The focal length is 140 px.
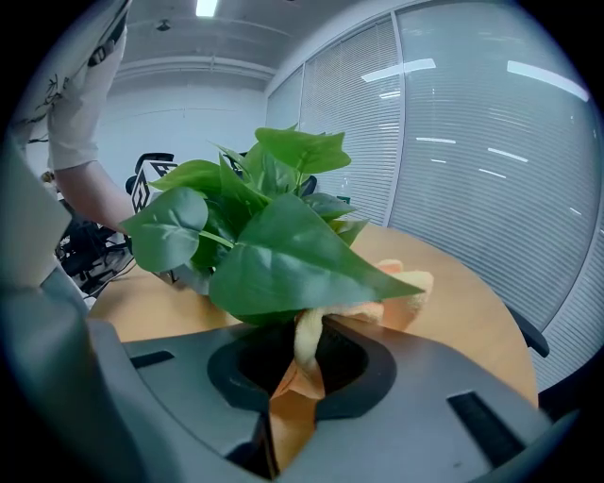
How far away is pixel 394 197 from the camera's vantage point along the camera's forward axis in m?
0.72

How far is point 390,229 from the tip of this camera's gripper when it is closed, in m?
0.66

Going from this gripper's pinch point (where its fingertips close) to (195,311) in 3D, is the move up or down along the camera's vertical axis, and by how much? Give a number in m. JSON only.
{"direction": "down", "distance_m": 0.052}

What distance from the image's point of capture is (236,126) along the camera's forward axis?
1.86 metres

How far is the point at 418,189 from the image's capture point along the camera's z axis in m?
0.60

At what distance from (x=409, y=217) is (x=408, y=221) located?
0.02m

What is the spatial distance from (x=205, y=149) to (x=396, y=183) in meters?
2.66

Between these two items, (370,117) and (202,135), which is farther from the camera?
(202,135)

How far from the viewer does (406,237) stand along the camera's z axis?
0.54 meters

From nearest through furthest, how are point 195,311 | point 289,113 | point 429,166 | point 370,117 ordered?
1. point 195,311
2. point 429,166
3. point 370,117
4. point 289,113

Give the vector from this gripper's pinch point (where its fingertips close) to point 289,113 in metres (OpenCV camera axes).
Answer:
(-0.176, -1.600, 1.290)

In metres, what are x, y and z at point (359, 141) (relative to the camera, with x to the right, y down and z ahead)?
(0.372, -0.677, 0.822)

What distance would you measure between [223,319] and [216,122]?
2.88 metres

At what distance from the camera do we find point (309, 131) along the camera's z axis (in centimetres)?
119.2

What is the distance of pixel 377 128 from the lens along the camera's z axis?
0.69 meters

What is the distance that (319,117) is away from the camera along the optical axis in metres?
1.05

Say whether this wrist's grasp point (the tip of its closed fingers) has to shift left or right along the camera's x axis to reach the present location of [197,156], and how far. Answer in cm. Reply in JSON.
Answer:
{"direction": "left", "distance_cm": 171.3}

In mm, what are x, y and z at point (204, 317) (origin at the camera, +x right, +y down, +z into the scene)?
(-141, 108, 163)

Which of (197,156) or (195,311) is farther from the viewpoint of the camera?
(197,156)

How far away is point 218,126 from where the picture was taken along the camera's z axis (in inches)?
69.01

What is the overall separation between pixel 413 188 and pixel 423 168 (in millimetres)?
116

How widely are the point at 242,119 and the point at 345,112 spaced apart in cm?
199.0

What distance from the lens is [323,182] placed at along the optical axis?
1182 mm

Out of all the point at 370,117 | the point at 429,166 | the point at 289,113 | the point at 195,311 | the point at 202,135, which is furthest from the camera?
the point at 202,135

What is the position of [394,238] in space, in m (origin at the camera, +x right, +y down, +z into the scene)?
(0.358, -0.009, 0.510)

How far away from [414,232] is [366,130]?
0.71m

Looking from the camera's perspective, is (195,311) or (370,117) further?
(370,117)
